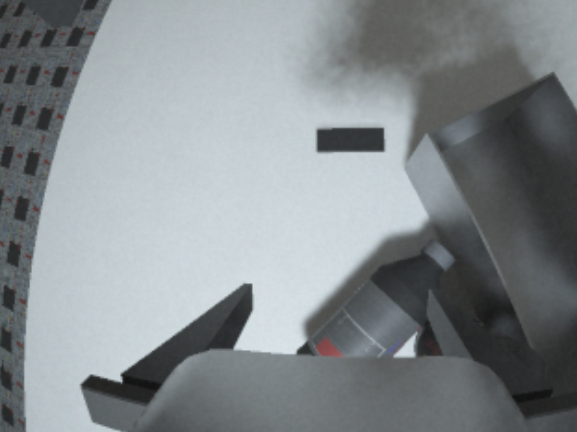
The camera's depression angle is 80°.
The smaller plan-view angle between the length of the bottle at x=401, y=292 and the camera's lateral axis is 45°.
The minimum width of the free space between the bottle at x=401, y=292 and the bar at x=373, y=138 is 0.099m.
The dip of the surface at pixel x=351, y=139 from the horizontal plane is 0°.
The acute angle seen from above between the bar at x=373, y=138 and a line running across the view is 1°.
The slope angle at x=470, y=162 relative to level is 0°.
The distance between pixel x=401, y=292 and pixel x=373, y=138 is 0.156m.
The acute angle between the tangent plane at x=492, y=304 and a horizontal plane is 90°.
